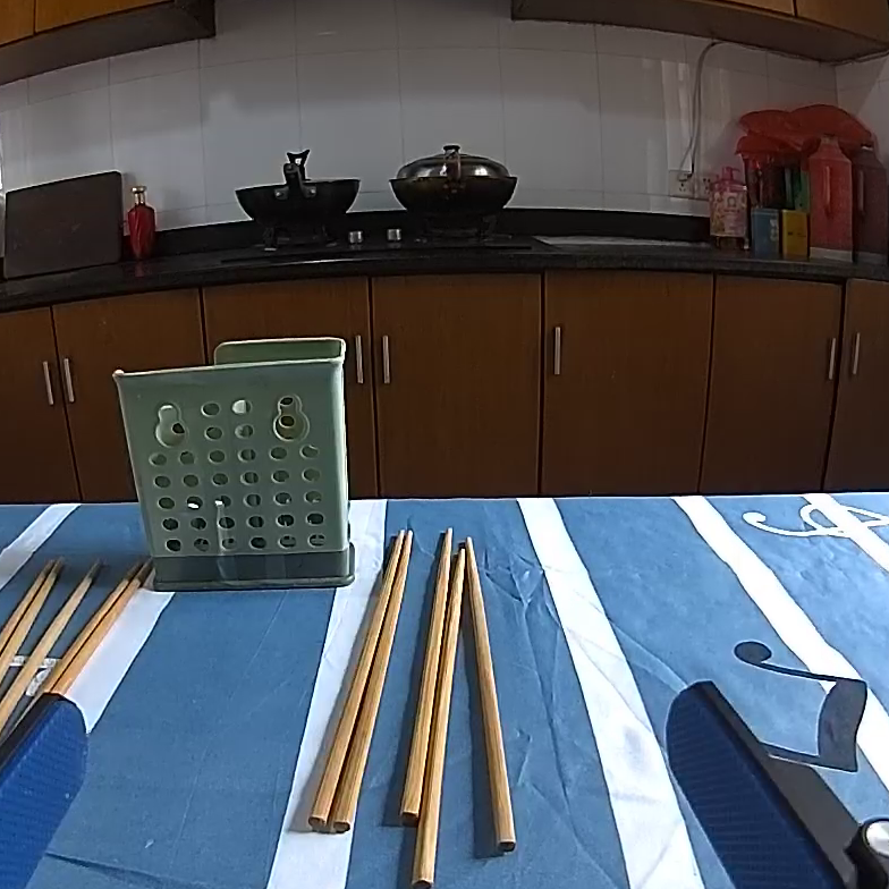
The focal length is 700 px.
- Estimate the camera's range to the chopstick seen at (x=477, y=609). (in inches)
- Around 15in
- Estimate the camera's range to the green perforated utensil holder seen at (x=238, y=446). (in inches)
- Around 15in
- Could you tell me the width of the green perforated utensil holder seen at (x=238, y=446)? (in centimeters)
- Around 13cm
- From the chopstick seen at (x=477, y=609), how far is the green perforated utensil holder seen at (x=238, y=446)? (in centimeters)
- Around 16cm
